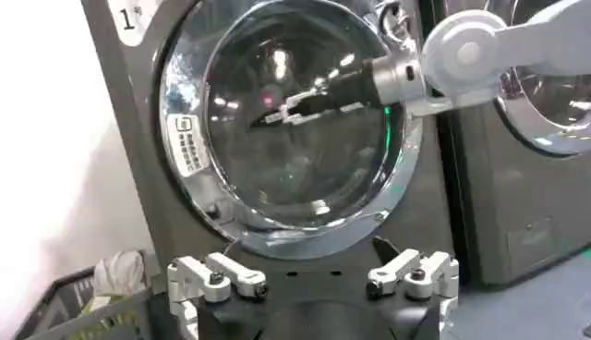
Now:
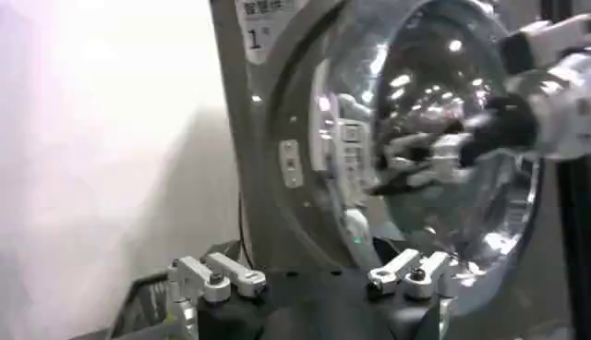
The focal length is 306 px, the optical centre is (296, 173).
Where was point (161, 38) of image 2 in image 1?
[59, 17]
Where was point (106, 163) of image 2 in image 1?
[8, 159]
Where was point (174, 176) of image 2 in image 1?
[92, 168]
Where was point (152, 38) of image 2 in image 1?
[48, 17]
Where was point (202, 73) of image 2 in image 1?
hidden
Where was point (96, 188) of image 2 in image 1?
out of view
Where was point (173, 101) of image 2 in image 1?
[82, 87]
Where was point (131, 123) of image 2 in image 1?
[34, 114]
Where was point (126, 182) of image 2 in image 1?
[36, 178]
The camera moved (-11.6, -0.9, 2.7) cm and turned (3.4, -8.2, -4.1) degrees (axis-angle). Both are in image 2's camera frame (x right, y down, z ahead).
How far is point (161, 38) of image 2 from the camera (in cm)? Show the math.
Same point in image 1: (59, 17)
Lens distortion: small
With the camera's turn undone = (59, 17) rotated by (-3.4, 8.2, 4.1) degrees = (137, 39)
Parallax in x = 137 - 161 = -24 px
Pixels from centre = 137 - 296 = -159 px
Depth = (focal length · move right - pixels from centre · move ahead) / parallax = (306 · (-11.6) - (-159) · 2.7) / (-24) = (-3549.6 - (-429.3)) / (-24) = -3120.3 / (-24) = 130.0 cm
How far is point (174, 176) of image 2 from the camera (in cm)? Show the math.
Same point in image 1: (92, 168)
Lens distortion: small
With the camera's turn undone = (92, 168) rotated by (-3.4, 8.2, 4.1) degrees = (150, 174)
Parallax in x = 150 - 174 = -24 px
Pixels from centre = 150 - 296 = -146 px
Depth = (focal length · move right - pixels from centre · move ahead) / parallax = (306 · (-11.6) - (-146) · 2.7) / (-24) = (-3549.6 - (-394.2)) / (-24) = -3155.4 / (-24) = 131.5 cm
